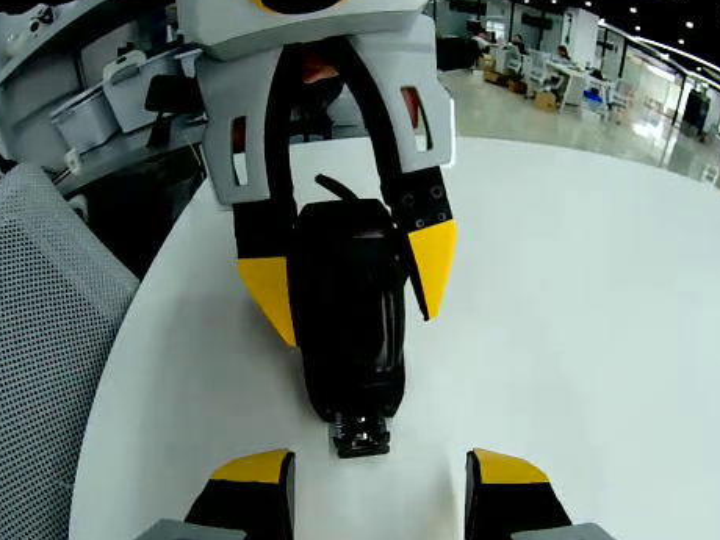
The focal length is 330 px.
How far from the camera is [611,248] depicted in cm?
24.4

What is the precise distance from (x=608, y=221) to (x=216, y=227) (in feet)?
1.330

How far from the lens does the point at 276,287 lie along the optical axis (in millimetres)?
134

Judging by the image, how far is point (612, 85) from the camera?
2898 millimetres

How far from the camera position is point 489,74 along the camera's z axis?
3708 millimetres

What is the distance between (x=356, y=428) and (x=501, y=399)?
0.255 ft

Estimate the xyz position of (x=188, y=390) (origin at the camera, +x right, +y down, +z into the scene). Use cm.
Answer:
(-10.3, 7.0, 16.9)

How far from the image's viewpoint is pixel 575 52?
3.307m

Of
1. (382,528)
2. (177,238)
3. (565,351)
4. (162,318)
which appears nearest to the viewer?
(382,528)

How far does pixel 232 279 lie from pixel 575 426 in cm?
25.1

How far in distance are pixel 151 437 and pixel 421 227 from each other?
0.184 m

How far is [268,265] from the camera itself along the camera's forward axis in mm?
130

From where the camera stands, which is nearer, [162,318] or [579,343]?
[579,343]

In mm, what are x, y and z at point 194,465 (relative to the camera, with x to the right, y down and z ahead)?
(-88, 100, 135)

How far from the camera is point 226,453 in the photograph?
0.142 meters

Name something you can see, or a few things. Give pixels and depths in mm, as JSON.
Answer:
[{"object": "tape", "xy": [345, 329], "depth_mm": 118}, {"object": "hook", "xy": [360, 435], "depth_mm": 135}]

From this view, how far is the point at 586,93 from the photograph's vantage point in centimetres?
305.1

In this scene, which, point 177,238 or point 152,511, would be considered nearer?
point 152,511
